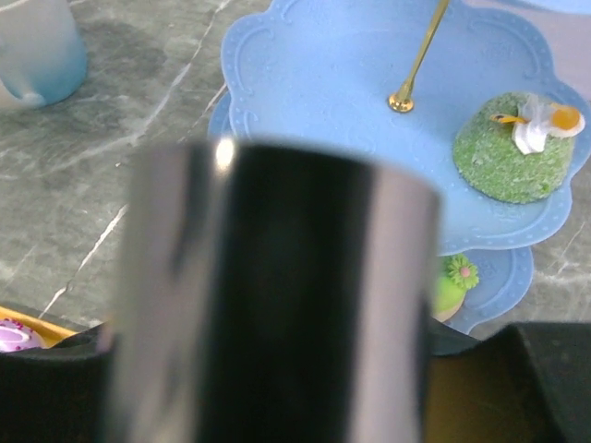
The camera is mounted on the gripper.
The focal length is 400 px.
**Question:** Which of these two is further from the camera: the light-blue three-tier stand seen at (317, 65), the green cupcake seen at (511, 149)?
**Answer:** It would be the light-blue three-tier stand.

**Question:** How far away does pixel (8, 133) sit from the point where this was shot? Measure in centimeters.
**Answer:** 31.4 centimeters.

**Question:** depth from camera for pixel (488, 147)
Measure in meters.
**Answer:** I'd say 0.189 meters.

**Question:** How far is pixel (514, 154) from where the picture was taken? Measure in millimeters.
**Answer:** The camera is 181 millimeters from pixel (514, 154).

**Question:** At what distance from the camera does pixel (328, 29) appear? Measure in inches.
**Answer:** It's about 9.7 inches away.

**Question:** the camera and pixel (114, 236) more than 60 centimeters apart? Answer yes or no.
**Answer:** no

